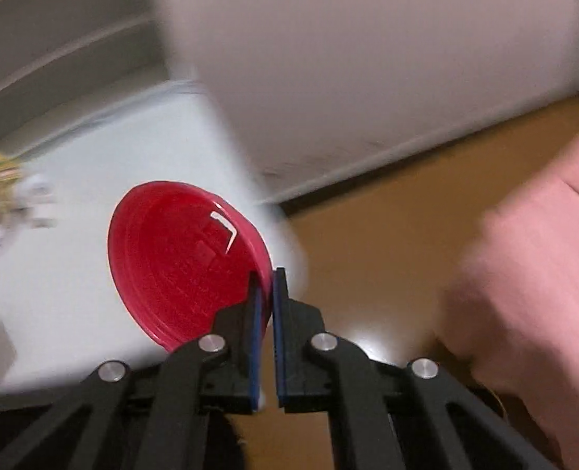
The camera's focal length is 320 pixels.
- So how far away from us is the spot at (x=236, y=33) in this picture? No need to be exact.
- 0.61 m
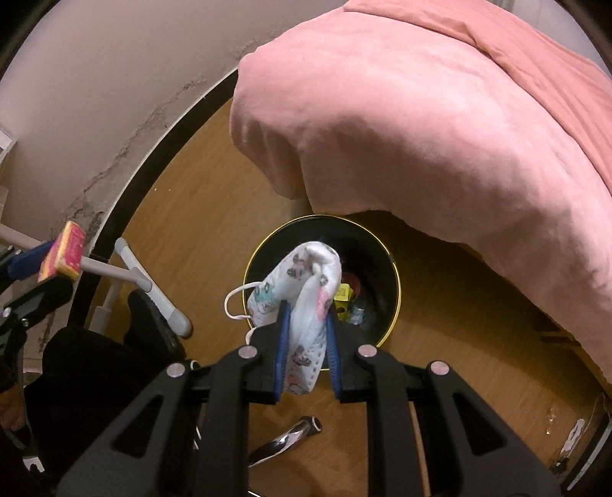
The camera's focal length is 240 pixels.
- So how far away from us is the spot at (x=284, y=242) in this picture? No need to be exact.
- 0.41 m
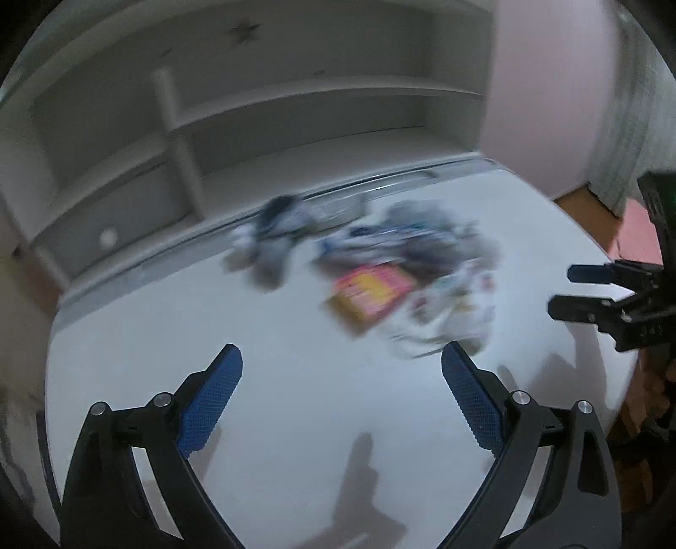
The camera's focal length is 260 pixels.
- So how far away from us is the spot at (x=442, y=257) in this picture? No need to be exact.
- 0.20 m
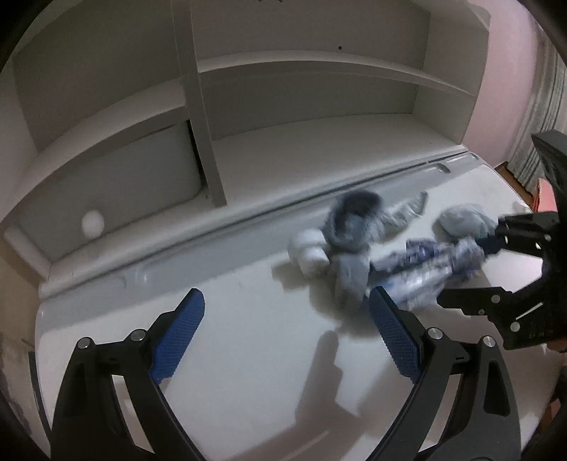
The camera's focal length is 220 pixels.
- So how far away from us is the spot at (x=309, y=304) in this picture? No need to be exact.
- 0.14 m
